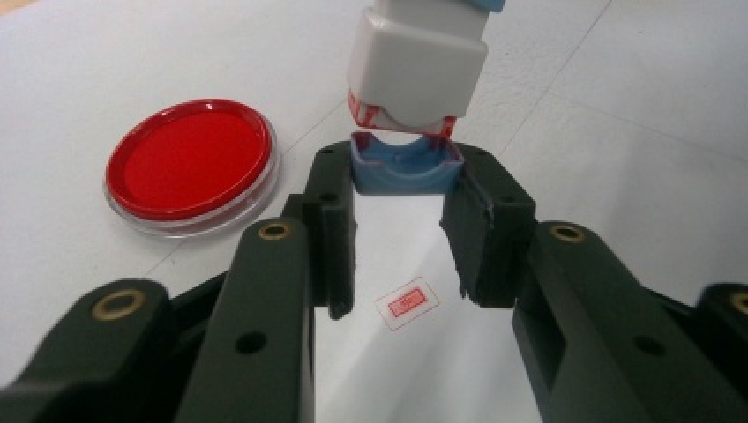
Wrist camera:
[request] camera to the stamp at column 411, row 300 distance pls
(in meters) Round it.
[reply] 0.15 m.
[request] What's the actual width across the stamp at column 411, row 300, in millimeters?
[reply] 13 mm.
